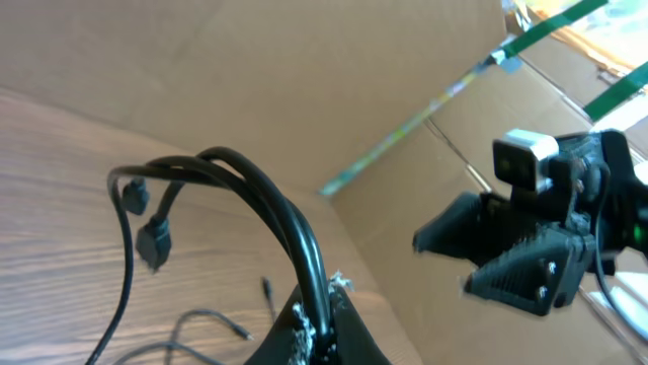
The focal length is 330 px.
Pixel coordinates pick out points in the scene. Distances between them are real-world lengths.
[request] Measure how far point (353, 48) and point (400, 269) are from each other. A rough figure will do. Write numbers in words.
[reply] sixty-six centimetres
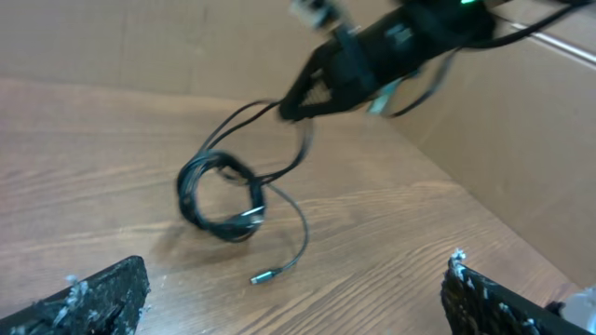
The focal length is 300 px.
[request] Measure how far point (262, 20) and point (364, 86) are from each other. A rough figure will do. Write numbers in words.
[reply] fifty-four centimetres
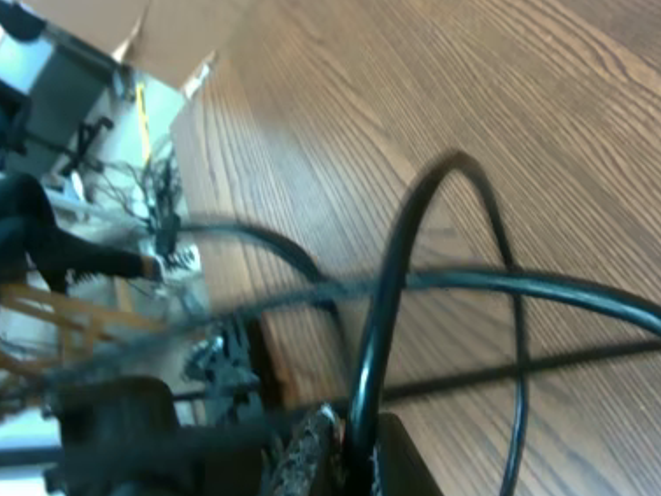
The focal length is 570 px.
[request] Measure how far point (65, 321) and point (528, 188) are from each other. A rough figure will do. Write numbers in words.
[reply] one hundred ninety-four centimetres
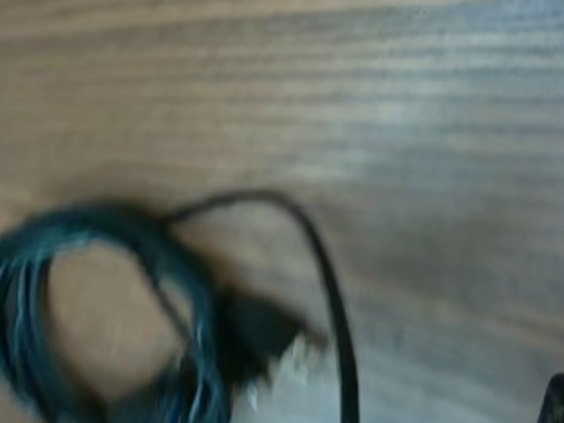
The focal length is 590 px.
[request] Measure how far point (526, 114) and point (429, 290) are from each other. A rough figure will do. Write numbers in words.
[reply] seven centimetres
